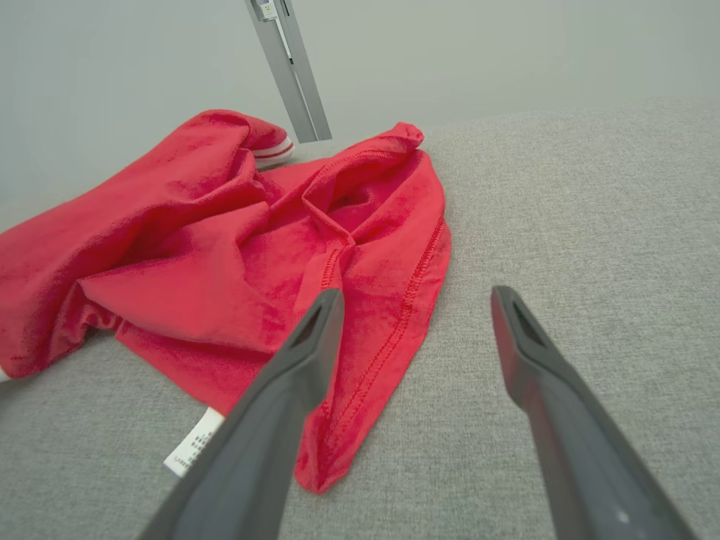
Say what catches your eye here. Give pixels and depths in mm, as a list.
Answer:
- garment [223, 262]: 224 mm

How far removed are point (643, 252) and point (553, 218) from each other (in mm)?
58

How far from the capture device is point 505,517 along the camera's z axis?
0.14 meters

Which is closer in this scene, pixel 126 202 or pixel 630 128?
pixel 126 202

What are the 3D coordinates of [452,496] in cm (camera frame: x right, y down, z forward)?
(3.8, 9.2, 14.5)

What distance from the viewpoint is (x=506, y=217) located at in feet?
0.82

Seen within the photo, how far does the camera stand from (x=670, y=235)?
0.20 metres

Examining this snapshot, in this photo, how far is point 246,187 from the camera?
259 millimetres

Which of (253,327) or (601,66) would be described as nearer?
(253,327)

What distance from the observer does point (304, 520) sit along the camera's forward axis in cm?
15.4

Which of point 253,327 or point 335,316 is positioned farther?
point 253,327

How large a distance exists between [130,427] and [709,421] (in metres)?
0.28

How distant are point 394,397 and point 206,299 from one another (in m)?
0.12

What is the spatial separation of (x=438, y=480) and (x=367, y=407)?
4.5 cm

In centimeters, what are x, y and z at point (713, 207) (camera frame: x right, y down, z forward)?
(23.4, -4.2, 21.4)

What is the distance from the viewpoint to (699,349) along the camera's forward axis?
155mm

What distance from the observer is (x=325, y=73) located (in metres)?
0.72

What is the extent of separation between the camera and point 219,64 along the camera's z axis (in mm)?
735
